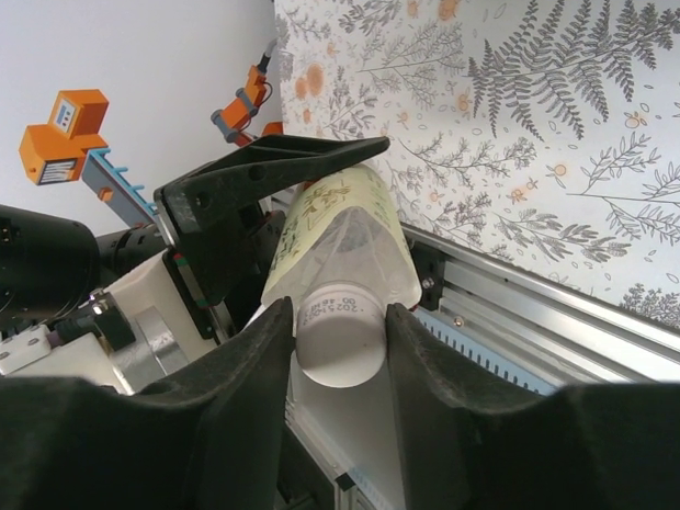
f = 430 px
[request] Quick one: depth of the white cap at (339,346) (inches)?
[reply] 5 in
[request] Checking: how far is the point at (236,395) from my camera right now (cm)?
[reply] 7 cm
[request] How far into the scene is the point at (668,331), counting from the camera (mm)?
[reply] 285 mm
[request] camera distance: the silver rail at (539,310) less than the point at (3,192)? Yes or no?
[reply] Yes
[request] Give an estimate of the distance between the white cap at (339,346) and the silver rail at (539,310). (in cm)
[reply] 29 cm
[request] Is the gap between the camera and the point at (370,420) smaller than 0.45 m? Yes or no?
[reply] No
